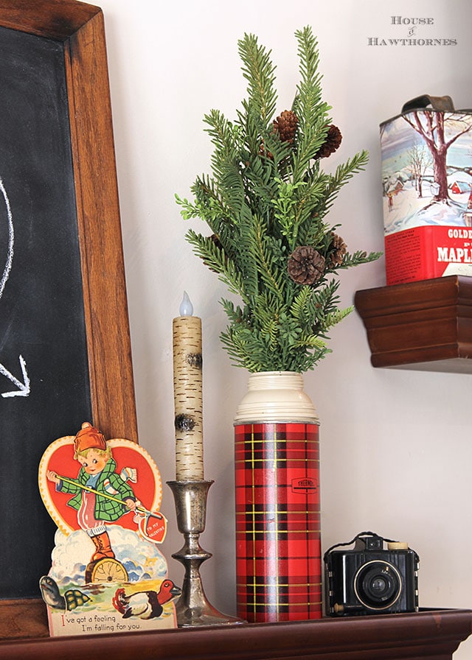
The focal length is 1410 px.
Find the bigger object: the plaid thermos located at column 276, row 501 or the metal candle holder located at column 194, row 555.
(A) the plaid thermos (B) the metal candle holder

A

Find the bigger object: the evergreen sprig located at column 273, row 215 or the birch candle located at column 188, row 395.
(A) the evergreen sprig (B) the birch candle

A

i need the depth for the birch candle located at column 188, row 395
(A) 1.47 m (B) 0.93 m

A

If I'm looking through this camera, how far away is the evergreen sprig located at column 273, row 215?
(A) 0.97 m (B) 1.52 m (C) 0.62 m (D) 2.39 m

B

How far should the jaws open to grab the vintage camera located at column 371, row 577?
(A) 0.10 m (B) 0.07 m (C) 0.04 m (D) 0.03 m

A

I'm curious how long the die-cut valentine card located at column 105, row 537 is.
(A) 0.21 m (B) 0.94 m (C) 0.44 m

A

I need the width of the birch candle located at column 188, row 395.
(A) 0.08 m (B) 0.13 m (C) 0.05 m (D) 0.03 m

D

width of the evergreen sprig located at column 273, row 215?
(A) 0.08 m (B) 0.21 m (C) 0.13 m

B

